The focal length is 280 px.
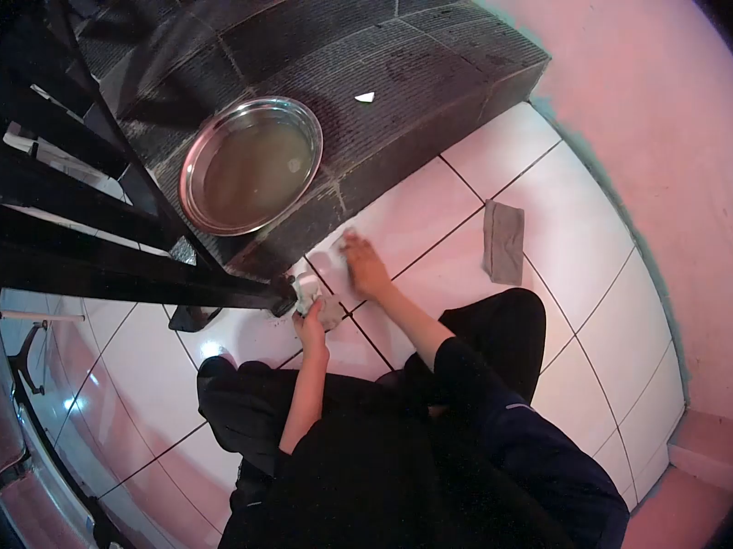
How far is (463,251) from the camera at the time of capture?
59.0cm

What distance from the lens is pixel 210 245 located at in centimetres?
41.3

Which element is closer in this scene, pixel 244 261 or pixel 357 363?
pixel 244 261

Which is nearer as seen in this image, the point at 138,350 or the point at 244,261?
the point at 244,261

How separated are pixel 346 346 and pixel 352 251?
0.199m

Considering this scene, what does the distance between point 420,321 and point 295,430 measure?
10.66 inches

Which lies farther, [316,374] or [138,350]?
[138,350]

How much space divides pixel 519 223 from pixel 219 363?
2.551ft

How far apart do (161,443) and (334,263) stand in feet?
2.403

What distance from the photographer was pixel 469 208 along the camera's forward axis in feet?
1.976

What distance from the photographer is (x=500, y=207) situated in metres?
0.596

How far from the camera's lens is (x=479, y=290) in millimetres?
573

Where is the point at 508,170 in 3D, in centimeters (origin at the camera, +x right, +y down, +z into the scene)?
(35.6, -26.3, 60.8)

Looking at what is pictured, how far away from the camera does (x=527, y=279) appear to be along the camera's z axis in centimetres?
57.2

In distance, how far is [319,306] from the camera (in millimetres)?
512

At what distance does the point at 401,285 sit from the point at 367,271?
86 mm

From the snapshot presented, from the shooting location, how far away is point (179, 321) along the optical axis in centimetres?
56.8

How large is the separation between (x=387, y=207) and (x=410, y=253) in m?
0.116

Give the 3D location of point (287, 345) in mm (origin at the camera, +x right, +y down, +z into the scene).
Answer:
(-174, 155, 590)

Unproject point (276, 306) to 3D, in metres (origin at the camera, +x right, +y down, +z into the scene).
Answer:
(-0.193, 0.068, 0.582)

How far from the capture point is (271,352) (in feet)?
1.923
